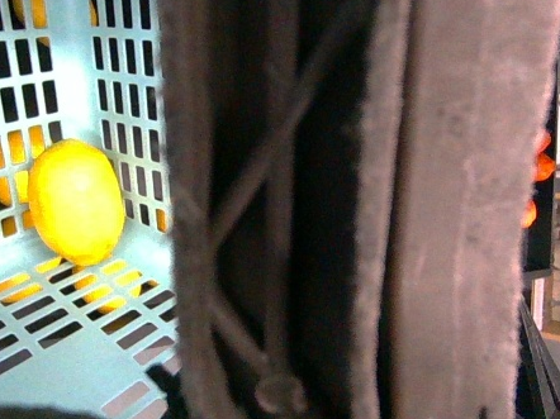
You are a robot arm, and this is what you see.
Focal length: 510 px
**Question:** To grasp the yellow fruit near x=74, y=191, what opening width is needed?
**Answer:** The yellow fruit near x=74, y=191 has a width of 5.6 centimeters.

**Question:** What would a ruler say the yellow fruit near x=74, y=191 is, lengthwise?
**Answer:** The overall length of the yellow fruit near x=74, y=191 works out to 8.1 centimeters.

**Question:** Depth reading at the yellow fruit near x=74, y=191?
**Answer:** The depth at the yellow fruit near x=74, y=191 is 31.3 centimeters.

